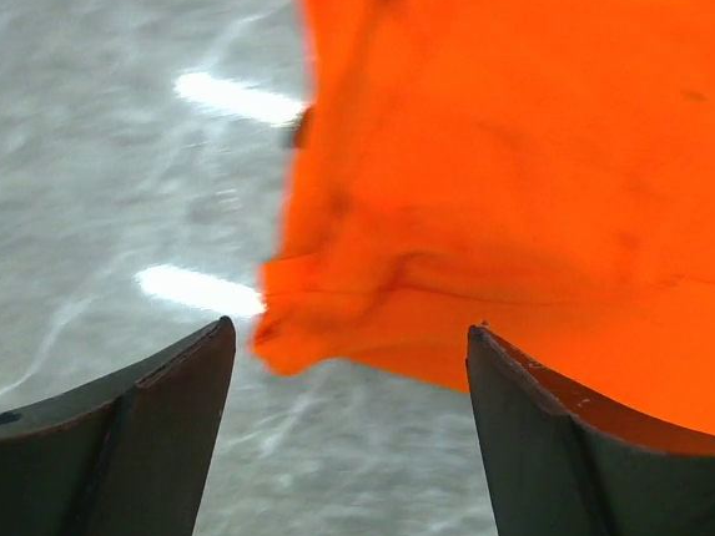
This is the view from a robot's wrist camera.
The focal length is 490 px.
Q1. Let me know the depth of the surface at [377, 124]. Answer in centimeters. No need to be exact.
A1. 25 centimeters.

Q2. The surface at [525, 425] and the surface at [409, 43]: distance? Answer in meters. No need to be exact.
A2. 0.21 meters.

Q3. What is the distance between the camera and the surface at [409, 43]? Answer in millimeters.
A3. 241 millimeters.

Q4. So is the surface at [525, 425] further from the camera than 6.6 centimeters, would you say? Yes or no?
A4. Yes.

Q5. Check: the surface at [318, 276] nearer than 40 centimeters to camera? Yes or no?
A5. Yes.

